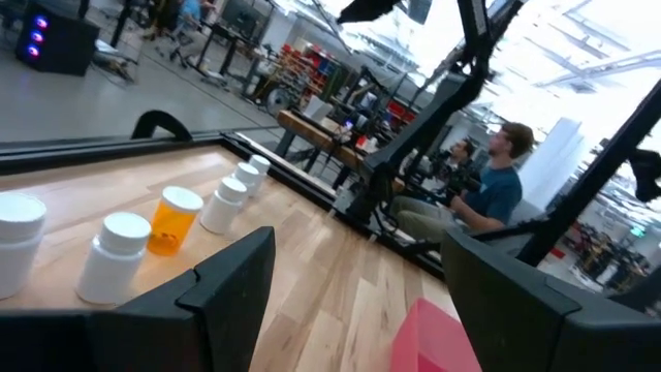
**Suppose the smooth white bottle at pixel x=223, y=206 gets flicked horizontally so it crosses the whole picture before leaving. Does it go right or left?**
right

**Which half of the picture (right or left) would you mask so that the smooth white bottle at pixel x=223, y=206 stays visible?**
right

